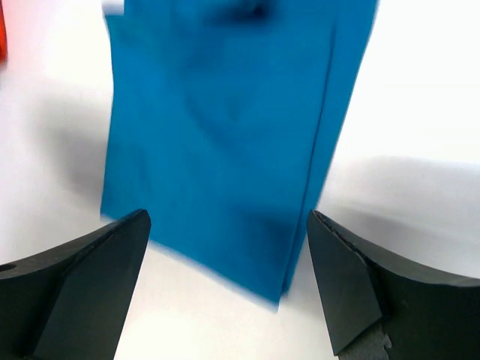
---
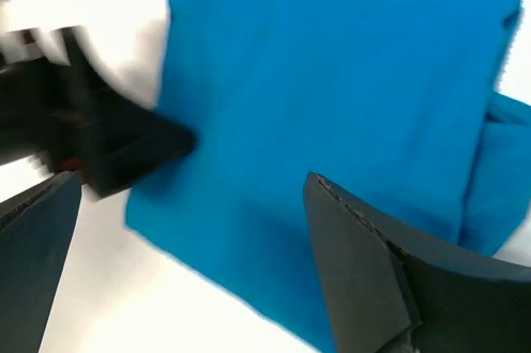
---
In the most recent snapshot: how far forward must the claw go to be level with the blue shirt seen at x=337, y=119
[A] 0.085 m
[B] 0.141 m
[A]
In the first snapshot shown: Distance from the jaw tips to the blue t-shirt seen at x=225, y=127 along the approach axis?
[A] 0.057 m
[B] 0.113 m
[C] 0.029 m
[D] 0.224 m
[B]
